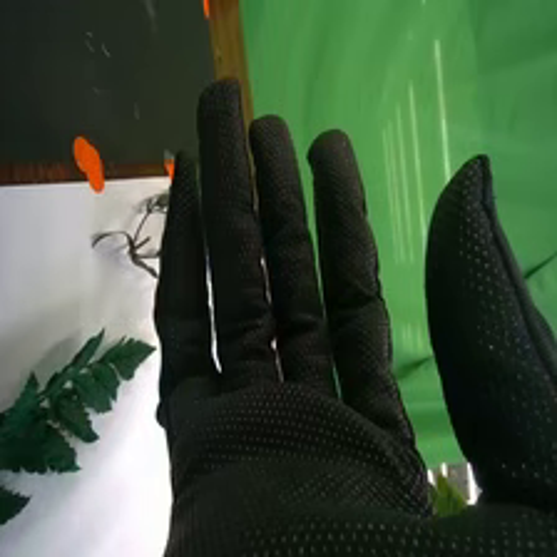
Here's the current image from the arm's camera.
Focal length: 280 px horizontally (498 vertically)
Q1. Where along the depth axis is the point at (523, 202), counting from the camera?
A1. 1052 millimeters.

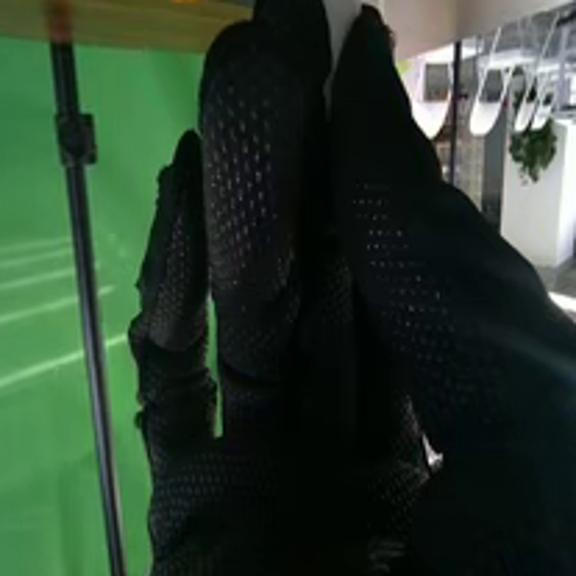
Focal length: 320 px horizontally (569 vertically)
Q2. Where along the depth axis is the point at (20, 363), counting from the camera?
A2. 991 millimeters.

